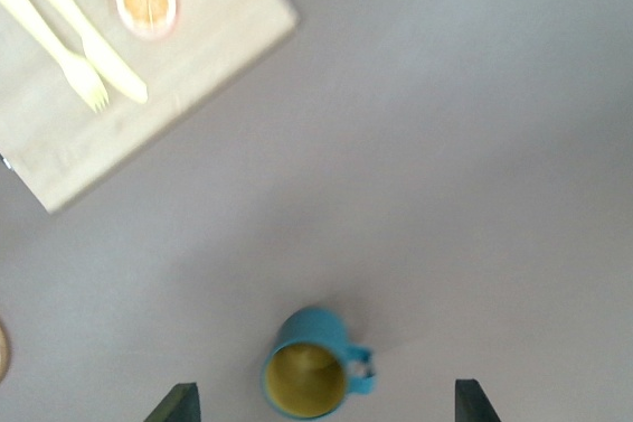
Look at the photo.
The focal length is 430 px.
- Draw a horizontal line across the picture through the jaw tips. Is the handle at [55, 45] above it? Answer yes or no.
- Yes.
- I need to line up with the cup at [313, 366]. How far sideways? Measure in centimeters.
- Around 3.3 centimeters left.
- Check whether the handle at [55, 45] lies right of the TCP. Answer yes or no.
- no
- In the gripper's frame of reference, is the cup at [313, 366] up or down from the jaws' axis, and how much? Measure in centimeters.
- Go 11.8 centimeters down.
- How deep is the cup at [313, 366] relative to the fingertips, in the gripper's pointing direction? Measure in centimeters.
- 28.5 centimeters.
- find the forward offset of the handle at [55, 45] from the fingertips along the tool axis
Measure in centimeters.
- Around 27.8 centimeters to go.
